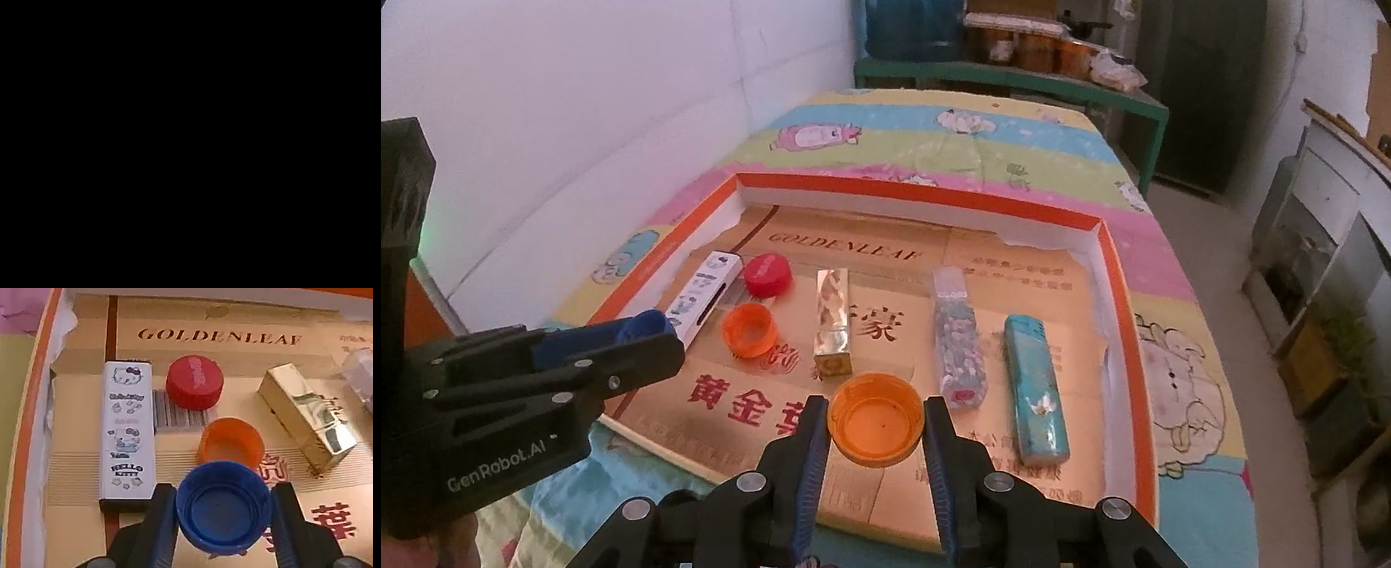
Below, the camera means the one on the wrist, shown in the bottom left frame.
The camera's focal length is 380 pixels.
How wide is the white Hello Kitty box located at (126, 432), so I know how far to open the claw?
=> 25 mm
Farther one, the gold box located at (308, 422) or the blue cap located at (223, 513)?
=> the gold box
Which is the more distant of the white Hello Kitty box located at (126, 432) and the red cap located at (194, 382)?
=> the red cap
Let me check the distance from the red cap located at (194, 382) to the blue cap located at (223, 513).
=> 90 mm
